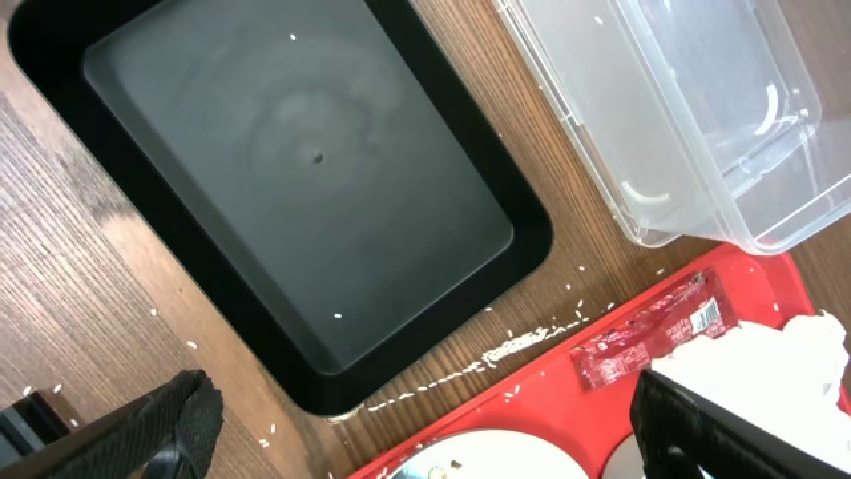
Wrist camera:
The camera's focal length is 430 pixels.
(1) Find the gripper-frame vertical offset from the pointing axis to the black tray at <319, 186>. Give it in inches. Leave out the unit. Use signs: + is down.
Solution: 0.8
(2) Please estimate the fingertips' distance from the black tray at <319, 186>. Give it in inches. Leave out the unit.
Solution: 8.3
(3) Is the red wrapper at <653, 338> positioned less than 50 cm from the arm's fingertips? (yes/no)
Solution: yes
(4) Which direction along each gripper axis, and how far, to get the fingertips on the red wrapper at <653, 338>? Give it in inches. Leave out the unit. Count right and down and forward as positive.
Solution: (6.5, 5.1, 7.0)
